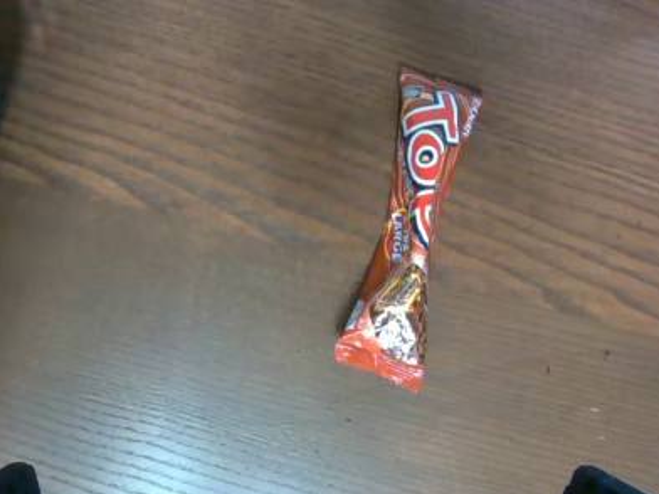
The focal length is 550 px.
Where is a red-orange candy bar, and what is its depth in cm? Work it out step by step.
Pixel: (382, 341)
Endpoints: (376, 373), (446, 80)
Apparent size = sqrt((446 - 376)^2 + (373 - 80)^2) = 301 px
Actual size ≈ 17.2 cm
Distance from the camera = focal length * actual size / apparent size = 550 * 17.2 / 301 = 31.4 cm
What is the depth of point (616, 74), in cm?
33.1
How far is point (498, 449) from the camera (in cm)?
33.1
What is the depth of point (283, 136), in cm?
32.3
